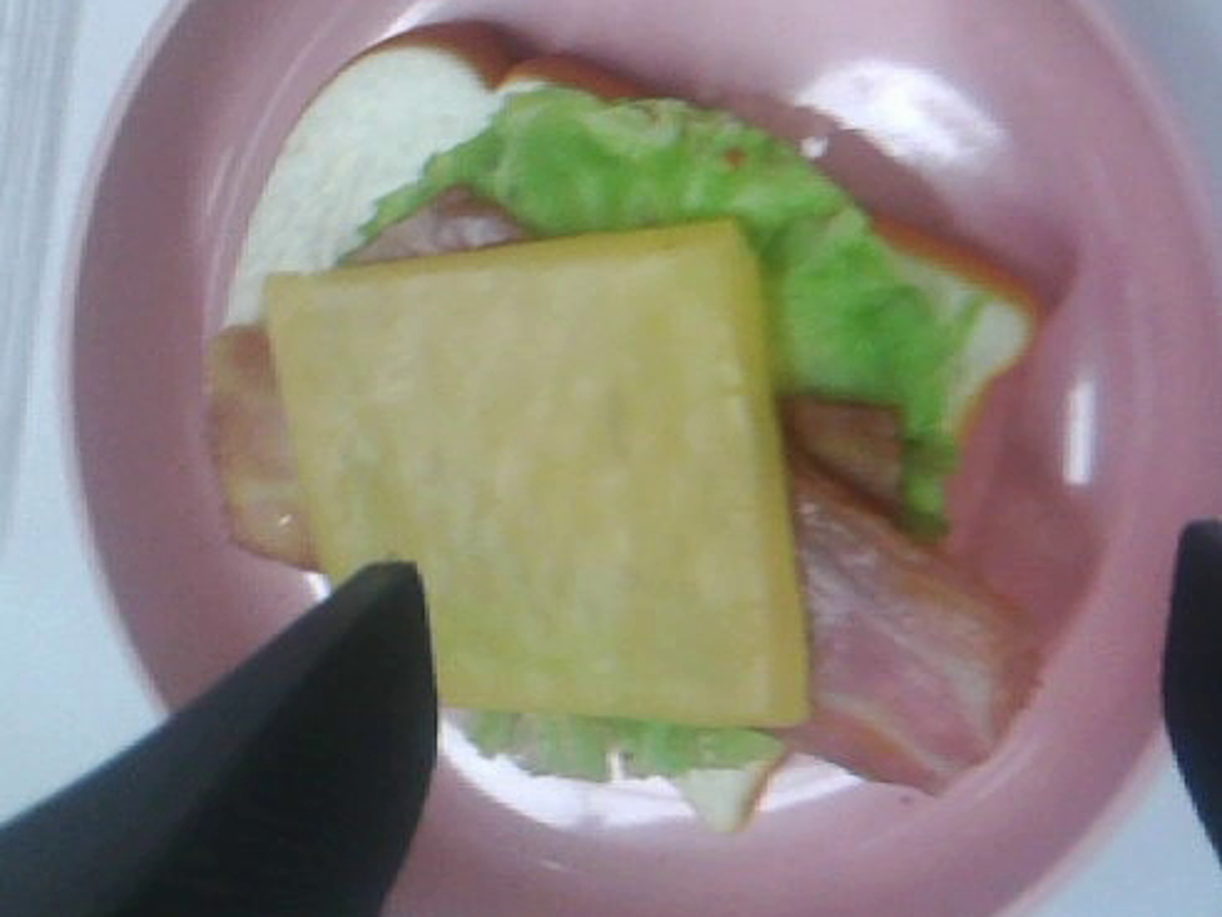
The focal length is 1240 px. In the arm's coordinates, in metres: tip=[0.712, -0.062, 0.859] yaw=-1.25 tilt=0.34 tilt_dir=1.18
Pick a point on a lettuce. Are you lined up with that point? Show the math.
Lettuce: pixel (724, 180)
Spot straight below the gripper: (889, 446)
Offset right in the picture ≈ -0.027 m
Offset up in the picture ≈ 0.040 m
Picture right, in the arm's axes = (cos(yaw), sin(yaw)) = (cos(-1.25), sin(-1.25)) = (0.315, -0.949)
Picture up, in the arm's axes = (-sin(yaw), cos(yaw)) = (0.949, 0.315)
Move = offset right × picture right + offset up × picture up = -0.027 × (0.315, -0.949) + 0.040 × (0.949, 0.315) = (0.029, 0.038) m
New position = tip + move = (0.712, -0.062) + (0.029, 0.038) = (0.741, -0.024) m
Distance to move = √(0.029² + 0.038²) = 0.048 m
Lined up (within 0.02 m)? 0.048 ≥ 0.02, so no
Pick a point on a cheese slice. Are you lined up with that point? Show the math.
Cheese slice: pixel (542, 468)
Spot straight below the gripper: (889, 446)
Offset right in the picture ≈ -0.055 m
Offset up in the picture ≈ -0.006 m
Picture right, in the arm's axes = (cos(yaw), sin(yaw)) = (cos(-1.25), sin(-1.25)) = (0.315, -0.949)
Picture up, in the arm's axes = (-sin(yaw), cos(yaw)) = (0.949, 0.315)
Move = offset right × picture right + offset up × picture up = -0.055 × (0.315, -0.949) + (-0.006) × (0.949, 0.315) = (-0.023, 0.050) m
New position = tip + move = (0.712, -0.062) + (-0.023, 0.050) = (0.689, -0.012) m
Distance to move = √((-0.023)² + 0.050²) = 0.055 m
Lined up (within 0.02 m)? 0.055 ≥ 0.02, so no
